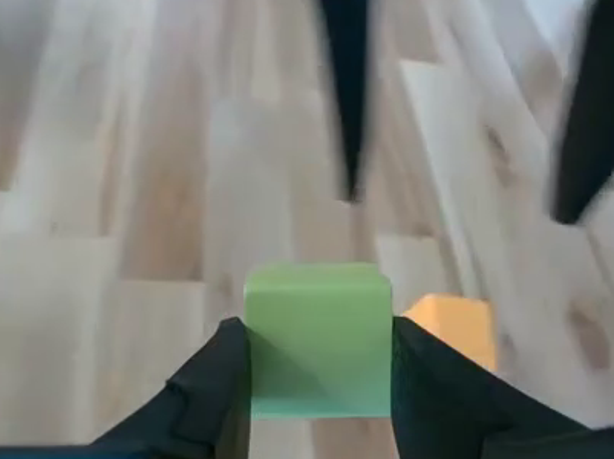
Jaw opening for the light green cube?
approx. 2.7 cm
